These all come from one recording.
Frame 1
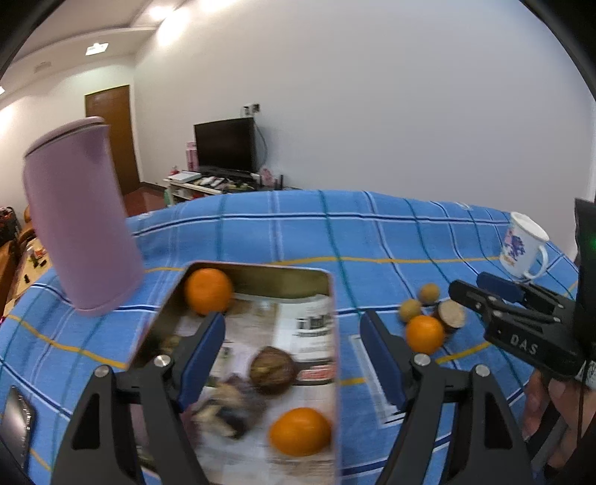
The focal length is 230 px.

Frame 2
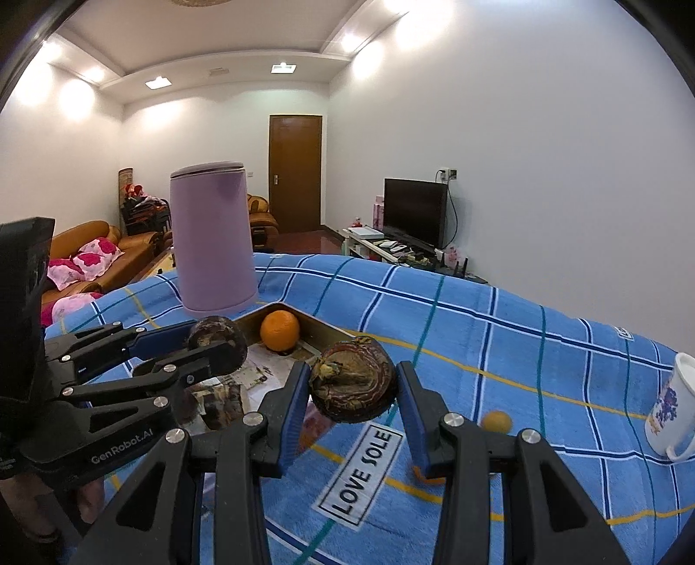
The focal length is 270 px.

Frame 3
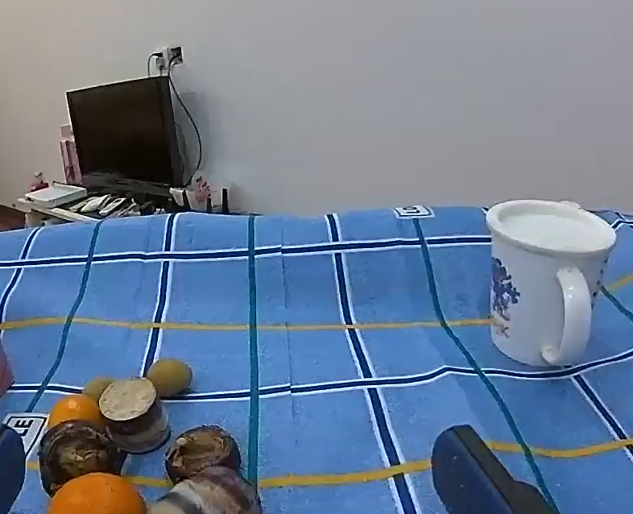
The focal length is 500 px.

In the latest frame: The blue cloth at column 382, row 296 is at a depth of 411 mm.
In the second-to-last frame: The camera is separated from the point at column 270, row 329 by 288 mm.
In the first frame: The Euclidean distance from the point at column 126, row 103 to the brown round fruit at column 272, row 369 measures 4531 mm.
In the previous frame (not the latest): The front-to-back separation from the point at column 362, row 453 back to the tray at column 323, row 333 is 99 mm.
